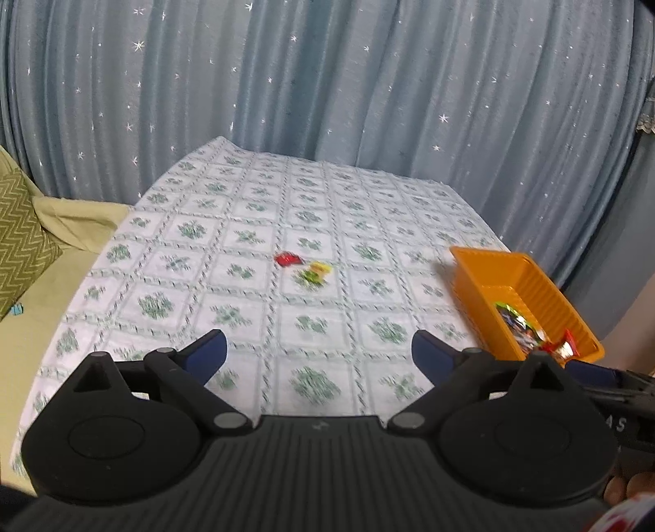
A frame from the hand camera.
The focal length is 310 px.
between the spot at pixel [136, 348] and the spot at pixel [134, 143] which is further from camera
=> The spot at pixel [134, 143]
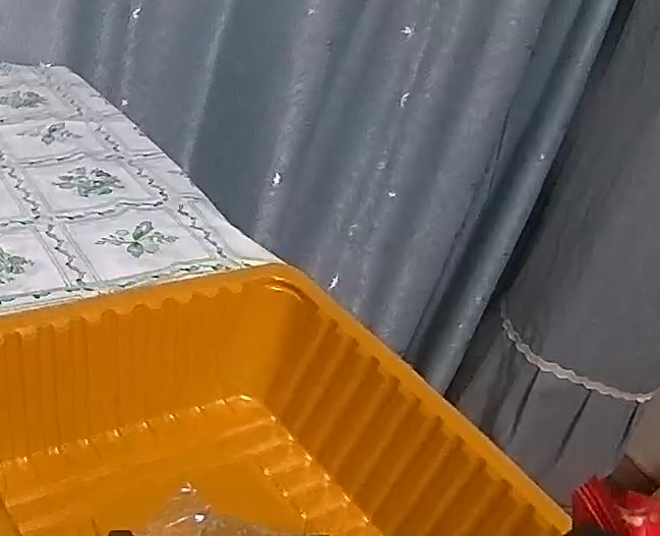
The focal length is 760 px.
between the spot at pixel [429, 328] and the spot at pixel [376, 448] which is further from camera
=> The spot at pixel [429, 328]
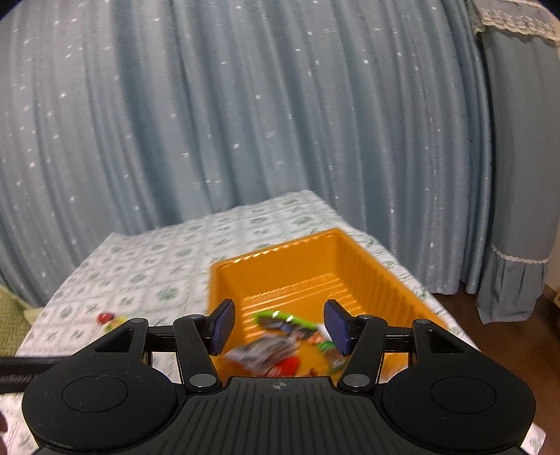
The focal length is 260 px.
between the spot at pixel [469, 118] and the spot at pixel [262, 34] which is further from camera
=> The spot at pixel [469, 118]
